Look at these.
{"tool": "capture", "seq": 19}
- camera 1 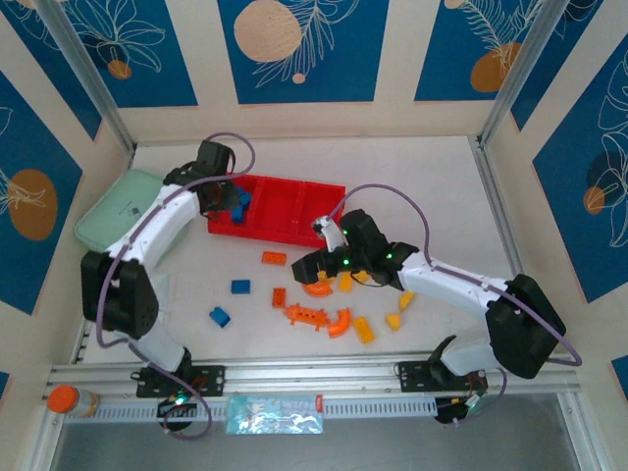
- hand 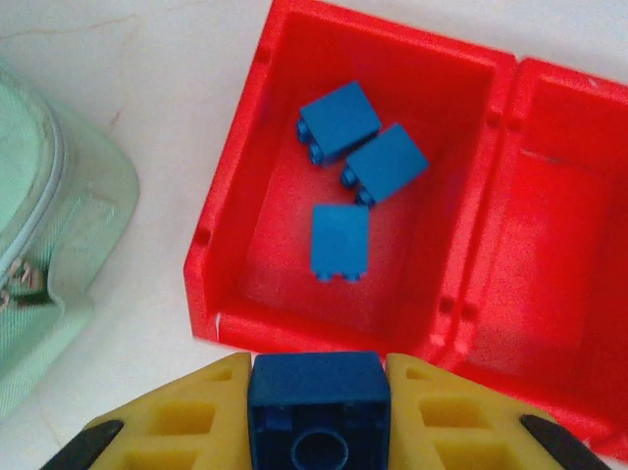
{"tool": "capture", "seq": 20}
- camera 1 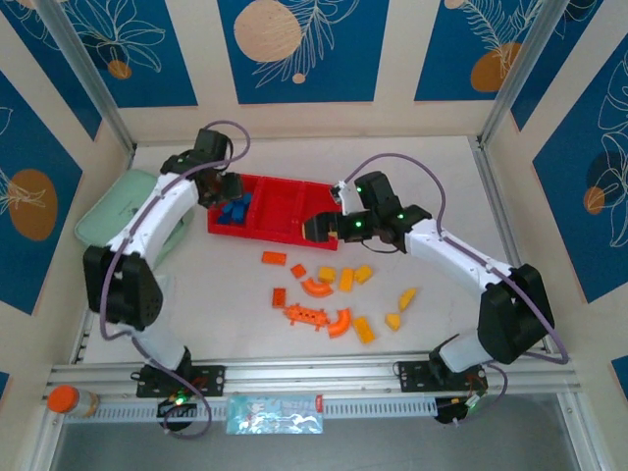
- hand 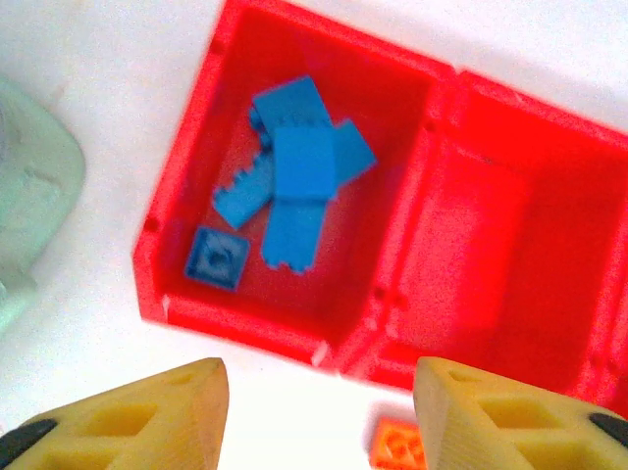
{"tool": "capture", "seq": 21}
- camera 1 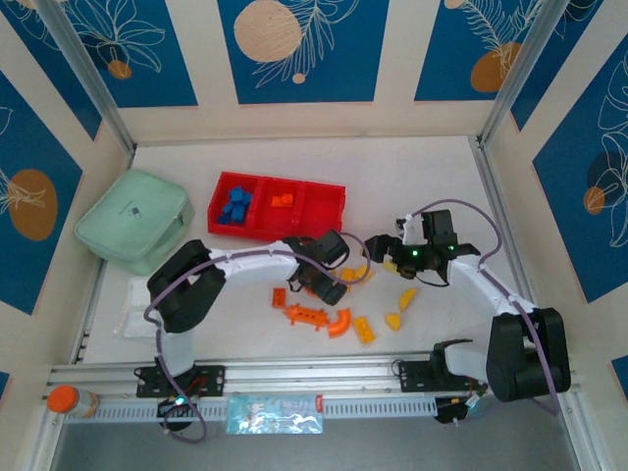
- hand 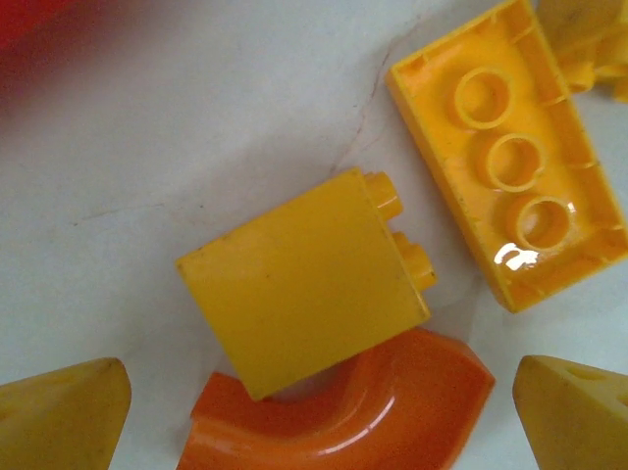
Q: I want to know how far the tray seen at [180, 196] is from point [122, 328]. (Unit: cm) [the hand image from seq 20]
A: 11.4 centimetres.
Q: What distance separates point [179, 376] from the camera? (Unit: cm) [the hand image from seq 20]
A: 8.1 centimetres.
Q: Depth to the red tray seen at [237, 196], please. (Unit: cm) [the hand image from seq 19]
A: 18.9 centimetres.
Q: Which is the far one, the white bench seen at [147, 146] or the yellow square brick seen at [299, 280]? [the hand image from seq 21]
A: The white bench.
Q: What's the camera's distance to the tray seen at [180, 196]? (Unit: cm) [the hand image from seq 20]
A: 18.9 centimetres.
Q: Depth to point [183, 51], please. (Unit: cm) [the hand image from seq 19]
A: 26.1 centimetres.
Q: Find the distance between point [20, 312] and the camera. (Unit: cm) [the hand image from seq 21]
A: 10.6 centimetres.
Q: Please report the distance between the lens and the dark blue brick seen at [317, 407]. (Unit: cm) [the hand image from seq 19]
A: 7.3 centimetres.
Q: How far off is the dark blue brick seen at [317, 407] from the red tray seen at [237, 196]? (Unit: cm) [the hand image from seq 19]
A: 13.2 centimetres.
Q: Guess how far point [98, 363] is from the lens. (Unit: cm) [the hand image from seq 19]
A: 24.3 centimetres.
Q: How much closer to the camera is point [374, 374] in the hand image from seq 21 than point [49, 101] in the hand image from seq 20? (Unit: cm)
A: 14.9 centimetres.
